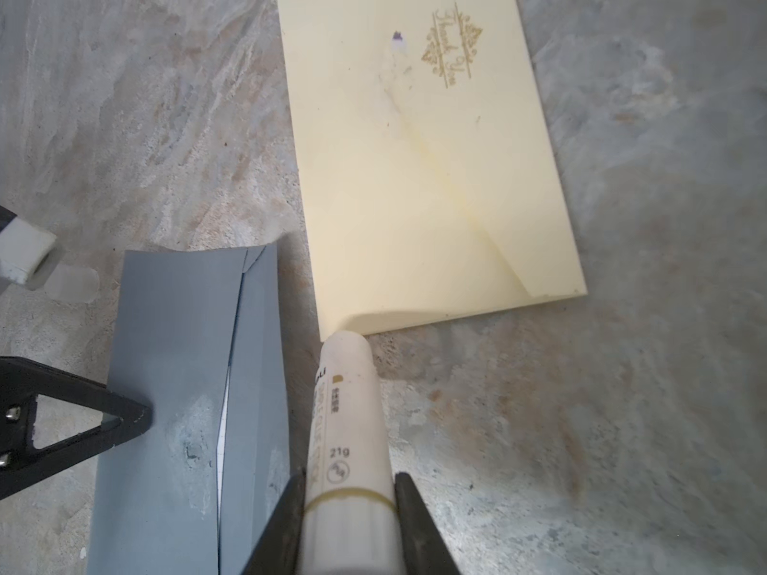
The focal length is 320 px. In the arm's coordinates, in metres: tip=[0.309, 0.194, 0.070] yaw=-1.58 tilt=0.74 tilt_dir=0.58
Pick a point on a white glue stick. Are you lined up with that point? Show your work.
White glue stick: at (347, 398)
Spot straight below the gripper: (396, 445)
Gap right in the picture ≈ -0.001 m
Gap up in the picture ≈ 0.024 m
Picture right, in the arm's axes = (cos(yaw), sin(yaw)) = (cos(-1.58), sin(-1.58)) = (-0.009, -1.000)
Picture up, in the arm's axes = (-sin(yaw), cos(yaw)) = (1.000, -0.009)
Move = gap right * picture right + gap up * picture up = -0.001 * (-0.009, -1.000) + 0.024 * (1.000, -0.009) = (0.024, 0.001) m
Target = tip + move = (0.309, 0.194) + (0.024, 0.001) = (0.333, 0.195) m
Distance to move = sqrt(0.024^2 + 0.001^2) = 0.024 m
Lined up (within 0.02 m)? 0.024 >= 0.02, so no
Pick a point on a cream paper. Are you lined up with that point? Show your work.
Cream paper: at (426, 174)
Spot straight below the gripper: (396, 445)
Gap right in the picture ≈ 0.019 m
Gap up in the picture ≈ 0.112 m
Picture right, in the arm's axes = (cos(yaw), sin(yaw)) = (cos(-1.58), sin(-1.58)) = (-0.009, -1.000)
Picture up, in the arm's axes = (-sin(yaw), cos(yaw)) = (1.000, -0.009)
Move = gap right * picture right + gap up * picture up = 0.019 * (-0.009, -1.000) + 0.112 * (1.000, -0.009) = (0.112, -0.020) m
Target = tip + move = (0.309, 0.194) + (0.112, -0.020) = (0.421, 0.174) m
Distance to move = sqrt(0.112^2 + (-0.020)^2) = 0.114 m
Lined up (within 0.02 m)? 0.114 >= 0.02, so no
